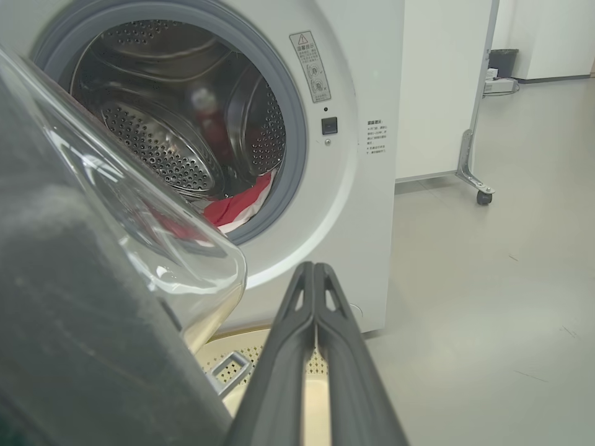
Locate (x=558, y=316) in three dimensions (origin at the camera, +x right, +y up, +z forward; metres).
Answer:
(0.604, -0.217, 0.651)

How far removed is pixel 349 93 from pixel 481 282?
0.656 m

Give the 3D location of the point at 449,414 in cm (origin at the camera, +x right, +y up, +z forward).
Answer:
(26.9, -34.0, 50.4)

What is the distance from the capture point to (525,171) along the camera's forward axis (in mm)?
1322

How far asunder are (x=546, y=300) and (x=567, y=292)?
0.233 ft

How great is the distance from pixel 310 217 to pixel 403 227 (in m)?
0.652

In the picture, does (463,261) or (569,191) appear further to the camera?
(569,191)

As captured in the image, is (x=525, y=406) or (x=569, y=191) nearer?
(x=525, y=406)

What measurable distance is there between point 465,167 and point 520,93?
2.305 m

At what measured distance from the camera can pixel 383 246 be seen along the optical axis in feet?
1.688

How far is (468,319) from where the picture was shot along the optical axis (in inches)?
26.63

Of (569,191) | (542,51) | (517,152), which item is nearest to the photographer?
(569,191)

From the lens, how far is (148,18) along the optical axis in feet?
1.067

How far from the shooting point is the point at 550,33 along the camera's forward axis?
8.213ft

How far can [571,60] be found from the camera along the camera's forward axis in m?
2.634

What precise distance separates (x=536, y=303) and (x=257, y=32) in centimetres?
82.3

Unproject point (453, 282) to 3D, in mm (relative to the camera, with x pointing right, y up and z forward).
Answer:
(417, -160, 781)

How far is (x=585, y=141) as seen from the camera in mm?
1568

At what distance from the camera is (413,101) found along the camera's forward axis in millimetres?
1021

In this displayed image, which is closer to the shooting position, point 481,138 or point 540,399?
point 540,399

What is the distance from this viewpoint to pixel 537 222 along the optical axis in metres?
0.980

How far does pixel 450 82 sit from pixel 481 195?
16.54 inches

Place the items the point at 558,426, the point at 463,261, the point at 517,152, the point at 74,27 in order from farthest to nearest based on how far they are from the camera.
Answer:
1. the point at 517,152
2. the point at 463,261
3. the point at 558,426
4. the point at 74,27
